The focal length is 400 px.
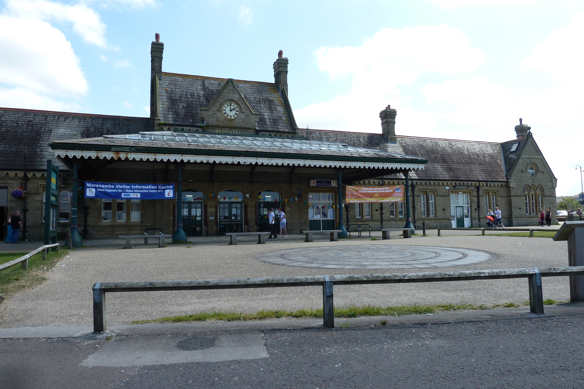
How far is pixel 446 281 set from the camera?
23.8ft

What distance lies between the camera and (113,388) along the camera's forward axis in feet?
10.6

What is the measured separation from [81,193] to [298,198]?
41.3 feet

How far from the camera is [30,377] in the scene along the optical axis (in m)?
3.43

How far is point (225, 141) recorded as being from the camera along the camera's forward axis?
807 inches

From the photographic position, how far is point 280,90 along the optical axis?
30547mm

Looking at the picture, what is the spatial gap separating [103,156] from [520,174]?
32615 millimetres

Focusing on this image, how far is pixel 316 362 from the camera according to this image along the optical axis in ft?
12.2

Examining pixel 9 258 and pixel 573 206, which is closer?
pixel 9 258

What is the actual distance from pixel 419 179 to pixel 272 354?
28703 mm

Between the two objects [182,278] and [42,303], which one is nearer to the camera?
[42,303]

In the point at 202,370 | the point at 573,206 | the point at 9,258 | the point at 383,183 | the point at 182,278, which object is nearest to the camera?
the point at 202,370

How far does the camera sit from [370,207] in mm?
29609

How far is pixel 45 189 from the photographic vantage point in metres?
17.8

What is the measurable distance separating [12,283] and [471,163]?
33664 mm

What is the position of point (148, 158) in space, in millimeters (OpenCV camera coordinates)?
(-5914, -1466, 16375)

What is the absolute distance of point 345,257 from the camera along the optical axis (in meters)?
11.1

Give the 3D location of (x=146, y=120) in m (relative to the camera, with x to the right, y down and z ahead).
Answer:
(-9.93, -5.05, 27.09)

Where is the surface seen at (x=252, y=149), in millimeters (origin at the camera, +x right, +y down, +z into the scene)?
(-1846, -2123, 18672)

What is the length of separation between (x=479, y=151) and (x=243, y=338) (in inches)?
1414

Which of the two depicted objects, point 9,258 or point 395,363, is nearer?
point 395,363

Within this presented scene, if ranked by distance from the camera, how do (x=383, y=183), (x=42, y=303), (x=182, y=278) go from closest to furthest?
(x=42, y=303) < (x=182, y=278) < (x=383, y=183)

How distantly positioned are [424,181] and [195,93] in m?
18.3
